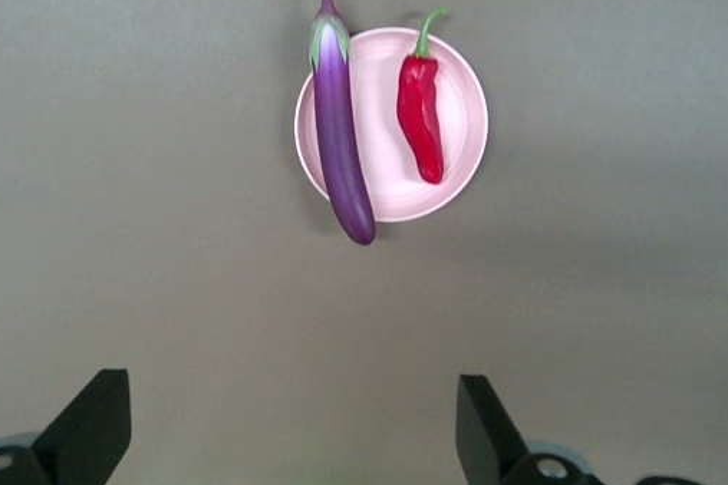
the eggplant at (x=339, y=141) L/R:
Right
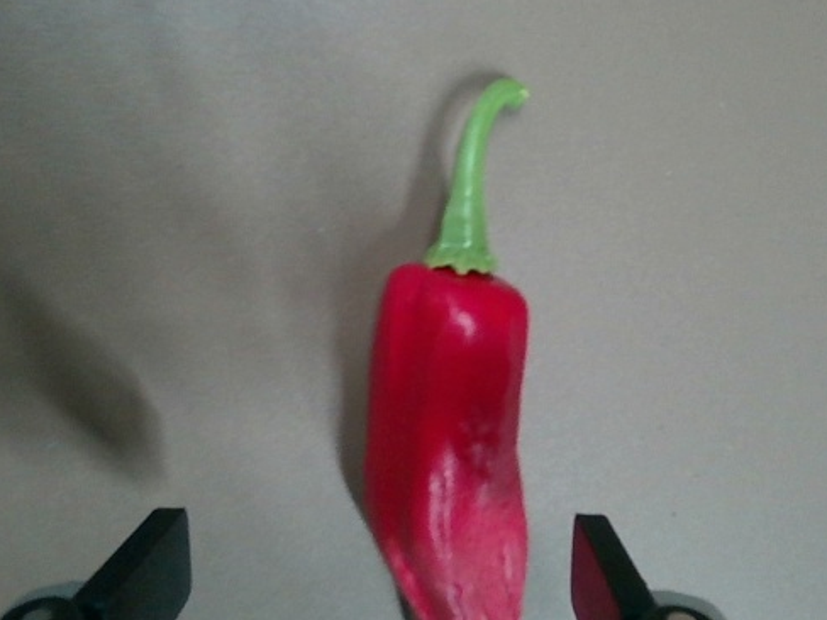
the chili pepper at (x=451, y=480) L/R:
Right
